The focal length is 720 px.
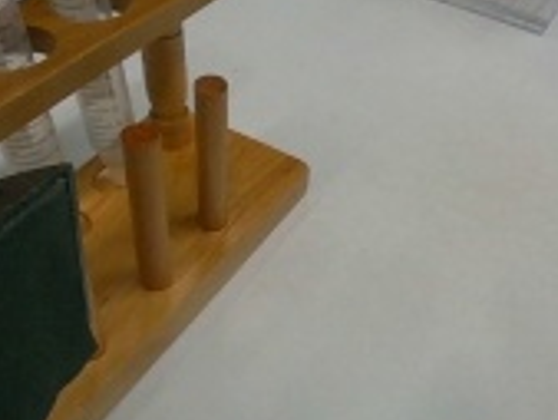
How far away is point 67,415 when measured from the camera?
0.198 metres

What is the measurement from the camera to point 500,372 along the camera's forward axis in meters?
0.223

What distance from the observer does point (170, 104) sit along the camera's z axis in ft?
0.849

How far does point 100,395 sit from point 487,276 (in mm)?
133

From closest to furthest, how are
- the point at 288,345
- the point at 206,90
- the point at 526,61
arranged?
the point at 206,90
the point at 288,345
the point at 526,61

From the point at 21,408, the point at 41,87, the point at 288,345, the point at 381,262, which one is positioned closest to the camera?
the point at 21,408

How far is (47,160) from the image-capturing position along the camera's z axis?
0.692 feet

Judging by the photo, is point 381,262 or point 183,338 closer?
point 183,338

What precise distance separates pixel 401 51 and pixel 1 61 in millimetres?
220

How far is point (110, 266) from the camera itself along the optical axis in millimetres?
233

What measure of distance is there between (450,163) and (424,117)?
32 millimetres

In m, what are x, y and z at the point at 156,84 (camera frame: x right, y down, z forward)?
(-0.041, -0.043, 0.251)

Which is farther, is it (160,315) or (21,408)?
(160,315)

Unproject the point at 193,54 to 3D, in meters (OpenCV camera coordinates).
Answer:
(-0.040, -0.074, 0.346)

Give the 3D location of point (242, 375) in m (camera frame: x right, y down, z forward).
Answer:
(-0.010, 0.050, 0.223)

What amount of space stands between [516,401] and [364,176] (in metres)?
0.109

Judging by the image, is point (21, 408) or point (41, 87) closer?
point (21, 408)

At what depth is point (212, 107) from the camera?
0.208 meters

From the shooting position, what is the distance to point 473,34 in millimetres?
369

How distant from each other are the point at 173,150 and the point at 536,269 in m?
0.141

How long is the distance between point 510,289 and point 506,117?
0.102 m

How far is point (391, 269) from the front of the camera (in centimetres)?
25.3

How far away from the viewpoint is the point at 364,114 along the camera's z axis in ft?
1.043
